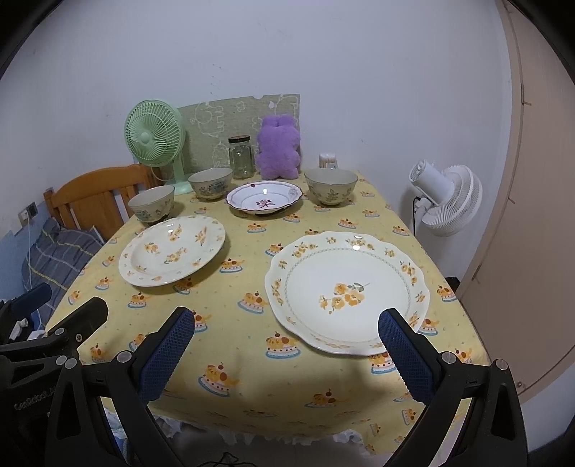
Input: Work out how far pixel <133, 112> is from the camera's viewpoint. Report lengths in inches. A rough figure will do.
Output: 18
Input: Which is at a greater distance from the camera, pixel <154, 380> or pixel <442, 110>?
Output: pixel <442, 110>
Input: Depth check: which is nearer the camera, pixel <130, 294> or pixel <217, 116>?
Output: pixel <130, 294>
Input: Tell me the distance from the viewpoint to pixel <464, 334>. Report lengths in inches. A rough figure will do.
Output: 8
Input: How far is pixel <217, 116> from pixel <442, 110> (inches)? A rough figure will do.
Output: 35
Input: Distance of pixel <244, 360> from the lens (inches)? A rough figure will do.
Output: 9
